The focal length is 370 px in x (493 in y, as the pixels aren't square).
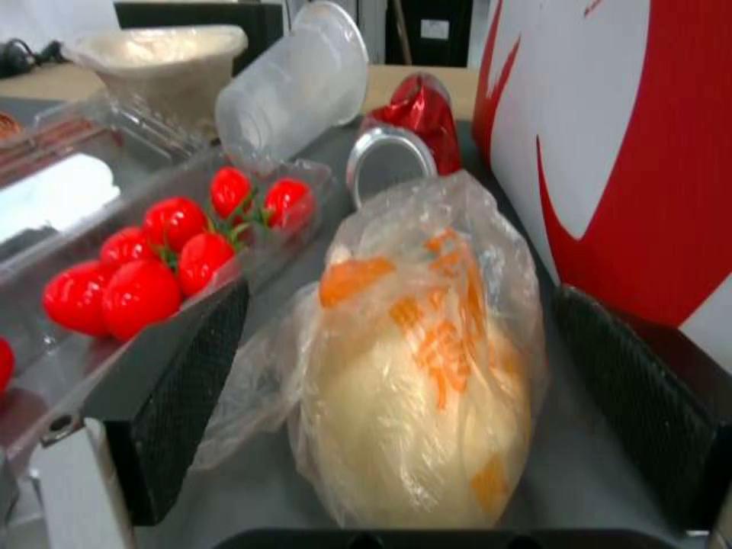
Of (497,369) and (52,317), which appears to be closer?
(497,369)

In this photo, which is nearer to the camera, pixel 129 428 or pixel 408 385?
pixel 129 428

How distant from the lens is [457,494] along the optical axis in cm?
9.7

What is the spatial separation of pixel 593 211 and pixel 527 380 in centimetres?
7.1

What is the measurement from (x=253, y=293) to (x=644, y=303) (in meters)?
0.168

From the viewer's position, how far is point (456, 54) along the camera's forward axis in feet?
7.872

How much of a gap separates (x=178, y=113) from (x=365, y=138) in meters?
0.197

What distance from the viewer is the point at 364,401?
0.331 feet

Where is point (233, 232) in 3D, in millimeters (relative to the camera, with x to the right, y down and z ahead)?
(-75, -18, 205)

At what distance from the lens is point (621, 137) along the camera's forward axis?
13.2 cm

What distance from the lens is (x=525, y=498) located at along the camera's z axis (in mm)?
124

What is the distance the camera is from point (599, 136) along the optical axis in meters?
0.144

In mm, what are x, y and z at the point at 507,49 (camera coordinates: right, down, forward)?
(88, -106, 231)

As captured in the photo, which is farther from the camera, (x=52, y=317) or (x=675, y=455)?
(x=52, y=317)

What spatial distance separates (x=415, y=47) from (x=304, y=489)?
103.28 inches

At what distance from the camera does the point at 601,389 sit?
0.319ft

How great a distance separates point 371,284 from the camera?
0.105m
